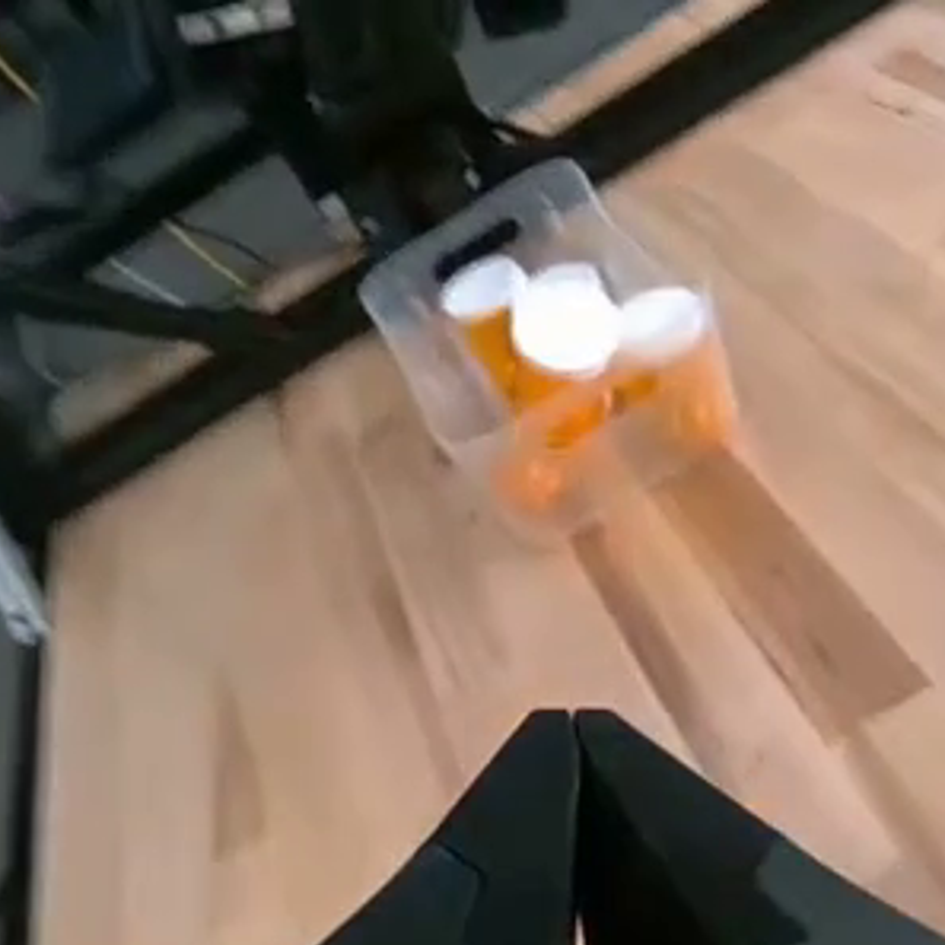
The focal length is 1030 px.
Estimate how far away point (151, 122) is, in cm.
106.3
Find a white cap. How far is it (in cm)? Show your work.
Location: (482, 287)
Opposite edges: (443, 308), (520, 270)
Span in the image = sqrt((520 - 443)^2 + (308 - 270)^2) = 86 px
Actual span: about 4.5 cm
Distance = focal length * actual span / span in the image = 1030 * 4.5 / 86 = 53.9 cm
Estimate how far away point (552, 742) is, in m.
0.10
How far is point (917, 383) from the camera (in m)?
0.47
